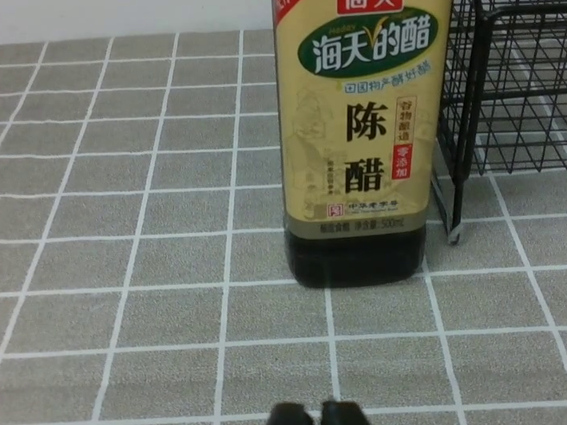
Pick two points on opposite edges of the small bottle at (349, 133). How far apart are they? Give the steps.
Physical span ~ 6.0 cm
Edge pixels: (280, 133), (434, 133)
Apparent span = 434 - 280 = 154 px
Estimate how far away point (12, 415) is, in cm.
28.6
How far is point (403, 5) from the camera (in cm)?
24.2
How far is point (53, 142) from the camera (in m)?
0.443
